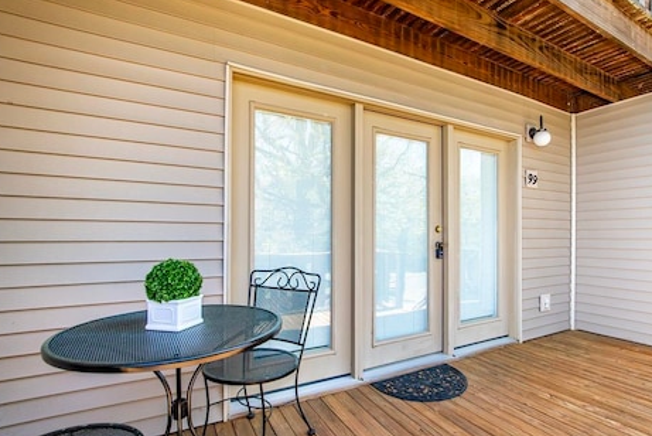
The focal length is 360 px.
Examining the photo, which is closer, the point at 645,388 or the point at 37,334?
the point at 37,334

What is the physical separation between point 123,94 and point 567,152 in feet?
14.0

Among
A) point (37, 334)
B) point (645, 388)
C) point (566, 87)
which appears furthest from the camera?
point (566, 87)

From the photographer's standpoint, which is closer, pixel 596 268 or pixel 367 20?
pixel 367 20

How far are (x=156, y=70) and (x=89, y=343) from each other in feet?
4.94

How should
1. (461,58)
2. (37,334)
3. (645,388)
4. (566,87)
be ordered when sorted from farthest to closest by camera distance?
(566,87)
(461,58)
(645,388)
(37,334)

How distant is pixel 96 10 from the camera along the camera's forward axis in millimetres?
2076

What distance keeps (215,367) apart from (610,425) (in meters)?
2.27

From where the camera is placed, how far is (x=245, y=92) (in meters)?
2.47

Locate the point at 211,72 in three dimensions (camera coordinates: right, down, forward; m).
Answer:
(-0.66, -0.85, 2.29)

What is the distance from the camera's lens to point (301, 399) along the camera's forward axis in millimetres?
2376

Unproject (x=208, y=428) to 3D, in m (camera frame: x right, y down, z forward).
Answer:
(-0.67, 1.22, 2.11)

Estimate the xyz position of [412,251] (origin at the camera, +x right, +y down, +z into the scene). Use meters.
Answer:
(0.75, 0.29, 3.03)

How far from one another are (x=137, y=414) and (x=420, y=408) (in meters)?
1.64

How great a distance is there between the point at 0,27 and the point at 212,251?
4.56 feet

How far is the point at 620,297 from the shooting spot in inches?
137

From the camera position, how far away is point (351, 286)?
2.70m

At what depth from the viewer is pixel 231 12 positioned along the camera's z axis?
7.73 feet

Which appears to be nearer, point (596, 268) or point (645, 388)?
point (645, 388)

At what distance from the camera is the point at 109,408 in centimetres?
198

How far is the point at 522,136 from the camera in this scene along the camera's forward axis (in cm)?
357

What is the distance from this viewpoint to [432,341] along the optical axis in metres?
3.05

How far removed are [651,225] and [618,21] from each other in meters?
2.02
